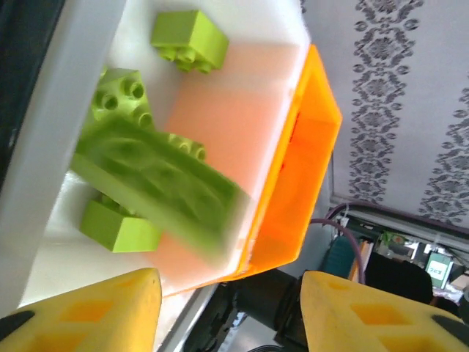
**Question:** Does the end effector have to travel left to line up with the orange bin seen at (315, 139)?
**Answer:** No.

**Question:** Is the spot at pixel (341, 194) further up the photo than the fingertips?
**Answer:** Yes.

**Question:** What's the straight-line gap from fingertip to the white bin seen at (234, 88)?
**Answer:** 11.7 cm.

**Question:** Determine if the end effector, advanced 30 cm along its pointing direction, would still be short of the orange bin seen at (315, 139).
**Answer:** No.

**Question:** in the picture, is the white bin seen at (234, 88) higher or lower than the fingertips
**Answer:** Higher.

